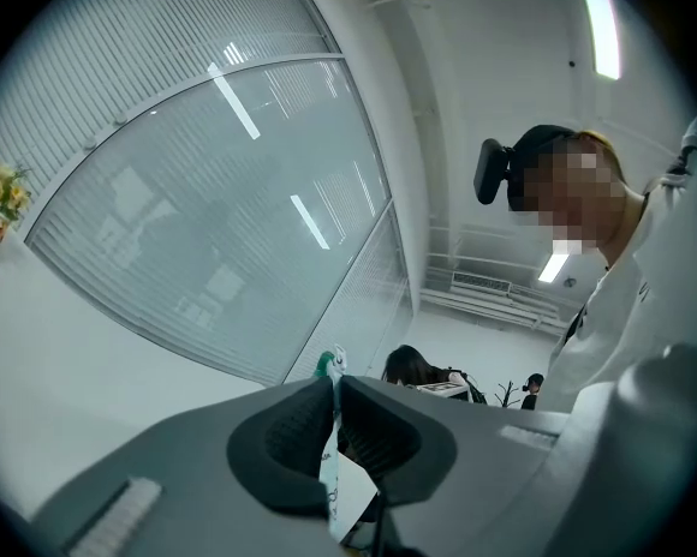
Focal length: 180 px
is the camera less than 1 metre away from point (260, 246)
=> yes
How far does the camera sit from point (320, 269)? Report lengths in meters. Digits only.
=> 0.90
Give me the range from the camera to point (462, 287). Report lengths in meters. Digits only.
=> 2.61
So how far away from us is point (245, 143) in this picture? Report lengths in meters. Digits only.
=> 0.48
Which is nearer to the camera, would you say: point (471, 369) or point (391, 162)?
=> point (391, 162)
